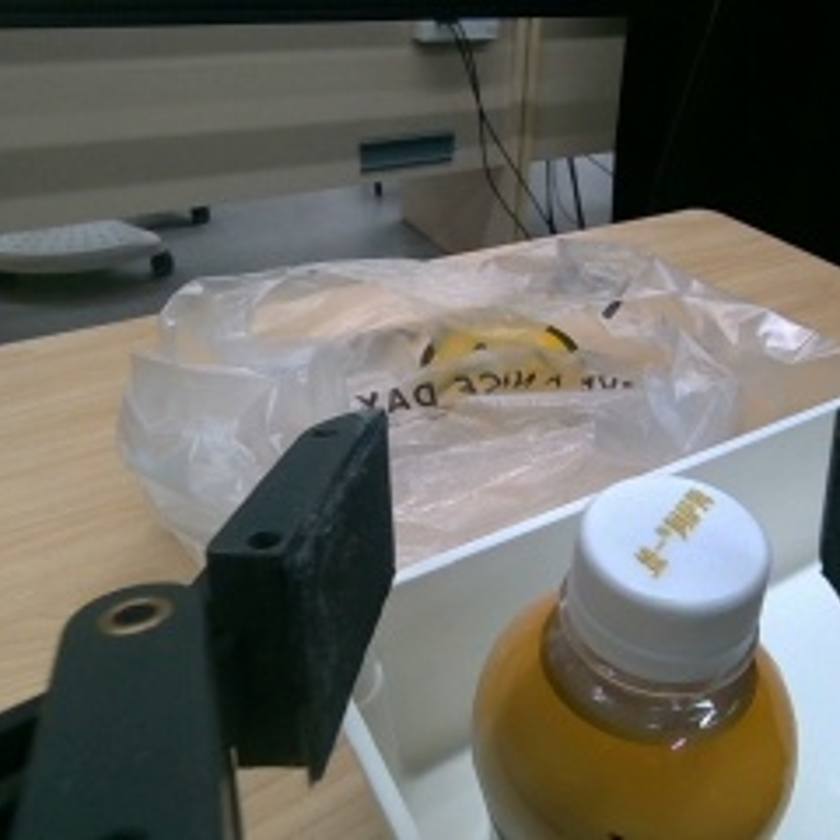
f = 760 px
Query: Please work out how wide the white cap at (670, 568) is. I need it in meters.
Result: About 0.023m
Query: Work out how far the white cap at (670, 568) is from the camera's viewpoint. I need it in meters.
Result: About 0.092m
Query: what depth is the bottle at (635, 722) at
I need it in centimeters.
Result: About 9.6cm
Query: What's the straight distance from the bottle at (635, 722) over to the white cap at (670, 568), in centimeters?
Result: About 2.1cm
